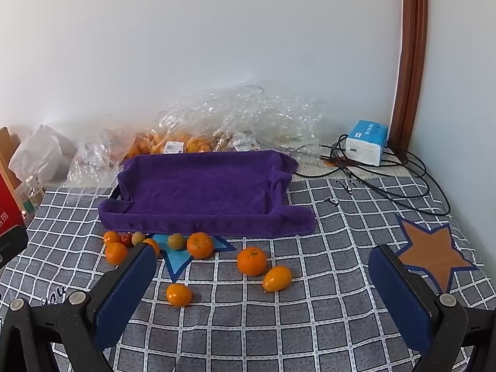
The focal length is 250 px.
narrower than 0.02 metres, the smooth oval orange fruit near (278,277)?
[A] Yes [B] No
Answer: [B] No
Can you tell me whether the purple towel near (224,192) or the smooth oval orange fruit near (278,277) is closer to the camera?
[A] the smooth oval orange fruit [B] the purple towel
Answer: [A] the smooth oval orange fruit
Tell me how far into the scene the smaller oval orange fruit near (179,295) sits, measured from the camera.
[A] 0.28 metres [B] 0.15 metres [C] 0.53 metres
Answer: [A] 0.28 metres
